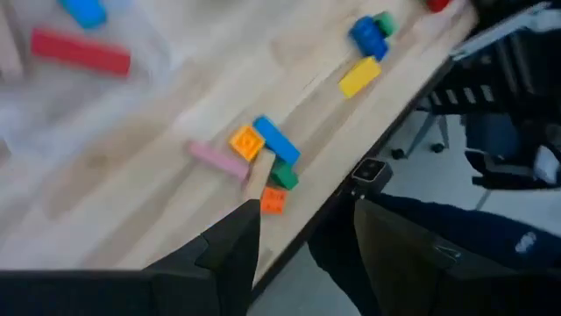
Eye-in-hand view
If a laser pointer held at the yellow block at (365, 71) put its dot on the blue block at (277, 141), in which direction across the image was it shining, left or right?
left
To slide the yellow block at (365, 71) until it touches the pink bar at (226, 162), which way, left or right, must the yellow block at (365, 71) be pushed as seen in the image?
left
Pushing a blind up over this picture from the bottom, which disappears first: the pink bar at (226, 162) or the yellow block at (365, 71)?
the pink bar
